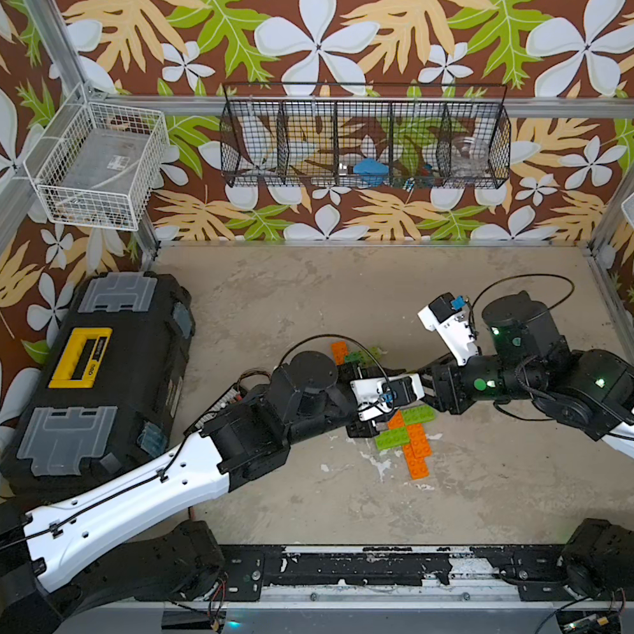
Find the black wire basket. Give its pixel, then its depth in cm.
(431, 136), 98.8 cm
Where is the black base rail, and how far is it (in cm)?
(539, 572), 75.5 cm
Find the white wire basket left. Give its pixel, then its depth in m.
(95, 165), 0.867 m
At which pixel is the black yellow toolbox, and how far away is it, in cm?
(103, 408), 75.1 cm
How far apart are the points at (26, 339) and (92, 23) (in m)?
0.57
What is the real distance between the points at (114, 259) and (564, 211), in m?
1.12
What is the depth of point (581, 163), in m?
1.09
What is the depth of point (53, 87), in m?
0.87
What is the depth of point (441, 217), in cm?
121.2
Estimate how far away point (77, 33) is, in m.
0.85
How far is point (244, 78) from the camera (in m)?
0.92
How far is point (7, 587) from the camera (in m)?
0.39
